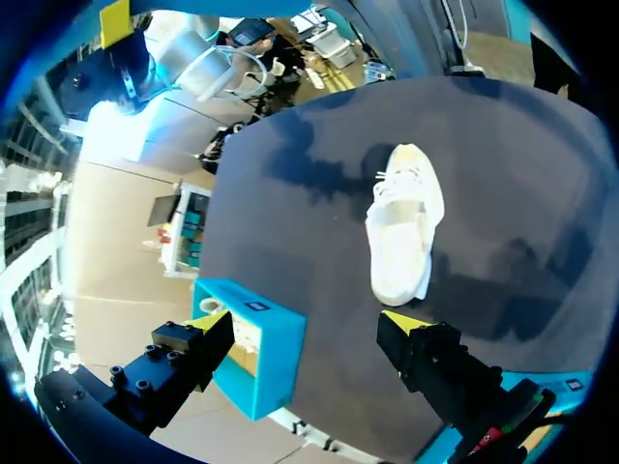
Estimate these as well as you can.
Input: Tell me which of the point at [248, 333] and the point at [221, 257] sits nearer to the lens. Reply in plain English.
Output: The point at [248, 333] is closer.
Input: how far away is the point at [172, 248] from the point at [307, 98]
A rough figure will do. Reply in plain English.
Output: Roughly 190cm.
Input: From where the camera sits, does the point at [362, 361] lie nearer than the point at [172, 248]? Reply YES or NO.
Output: YES
Input: is the camera less than 400cm away from the point at [186, 169]
Reply YES or NO.
Output: YES
Input: Report the depth value at the point at [307, 98]. A rough figure will do. Reply in plain English.
Output: Looks like 173cm.
Input: Next, the distance between the point at [362, 361] and the point at [361, 276]. A rough figure will do. Reply in plain English.
Output: Around 18cm.
